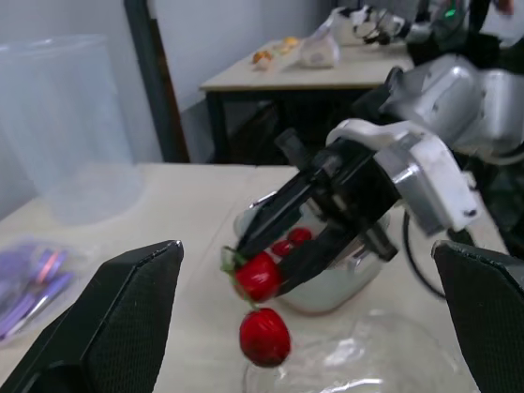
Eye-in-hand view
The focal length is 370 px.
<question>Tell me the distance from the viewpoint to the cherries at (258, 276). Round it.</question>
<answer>0.20 m.</answer>
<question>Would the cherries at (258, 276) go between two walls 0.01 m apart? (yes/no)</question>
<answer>No.</answer>
